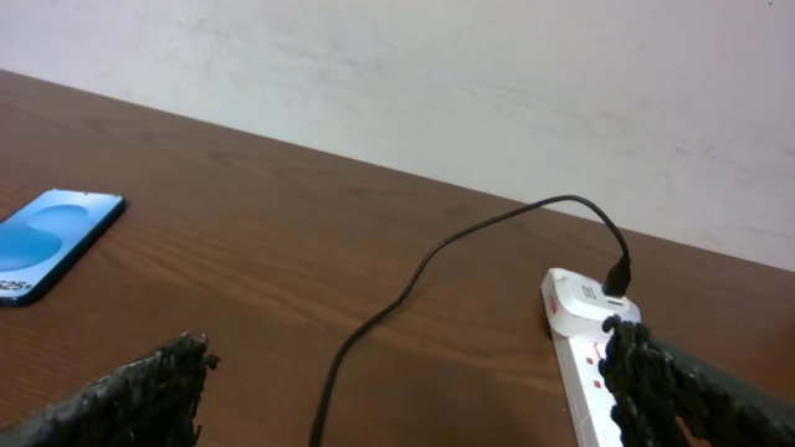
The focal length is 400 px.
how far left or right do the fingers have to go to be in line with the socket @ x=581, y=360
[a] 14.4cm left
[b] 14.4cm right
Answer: [b] 14.4cm right
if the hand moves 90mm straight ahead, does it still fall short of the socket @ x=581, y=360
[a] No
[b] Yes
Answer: [b] Yes
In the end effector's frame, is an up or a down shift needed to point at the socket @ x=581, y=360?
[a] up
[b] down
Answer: [b] down
